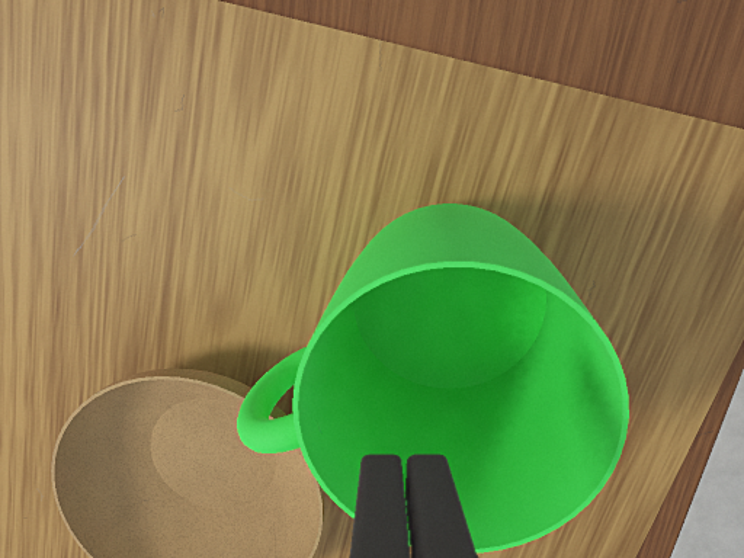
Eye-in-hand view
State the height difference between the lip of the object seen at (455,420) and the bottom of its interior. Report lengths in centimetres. 8 cm
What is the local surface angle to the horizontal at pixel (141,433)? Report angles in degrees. 29 degrees
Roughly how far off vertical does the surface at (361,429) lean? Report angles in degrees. 1 degree
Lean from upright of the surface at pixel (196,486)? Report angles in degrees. 90 degrees
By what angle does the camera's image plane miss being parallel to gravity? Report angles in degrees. 71 degrees
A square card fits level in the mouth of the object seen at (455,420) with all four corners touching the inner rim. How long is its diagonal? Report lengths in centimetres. 8 cm
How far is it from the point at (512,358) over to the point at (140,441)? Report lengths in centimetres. 17 cm
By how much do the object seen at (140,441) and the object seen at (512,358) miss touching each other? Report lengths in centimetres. 1 cm
